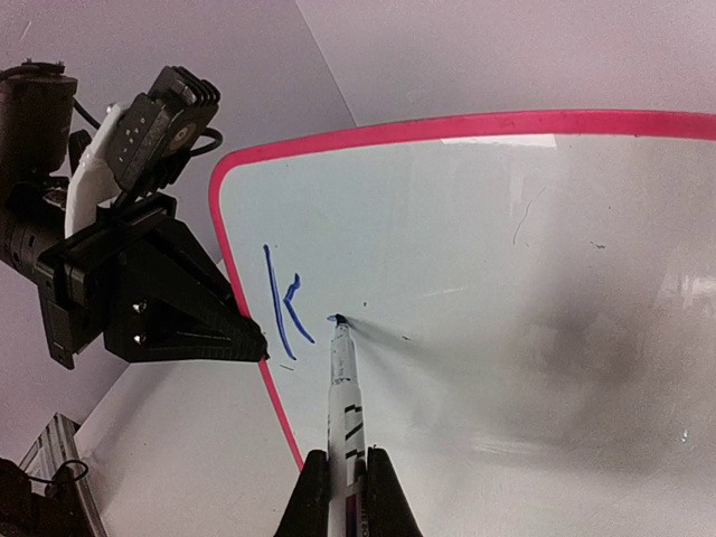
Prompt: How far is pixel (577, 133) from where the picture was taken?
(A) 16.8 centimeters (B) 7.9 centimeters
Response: (B)

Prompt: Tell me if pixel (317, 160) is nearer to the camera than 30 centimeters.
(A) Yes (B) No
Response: (A)

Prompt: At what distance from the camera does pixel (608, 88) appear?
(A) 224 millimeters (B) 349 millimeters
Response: (B)

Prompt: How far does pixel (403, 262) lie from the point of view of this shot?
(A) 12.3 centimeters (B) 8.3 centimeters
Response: (A)

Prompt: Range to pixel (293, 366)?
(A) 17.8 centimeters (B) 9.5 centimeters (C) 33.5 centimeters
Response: (A)

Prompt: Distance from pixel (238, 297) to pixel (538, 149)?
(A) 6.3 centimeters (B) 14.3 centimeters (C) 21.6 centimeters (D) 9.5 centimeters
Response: (B)

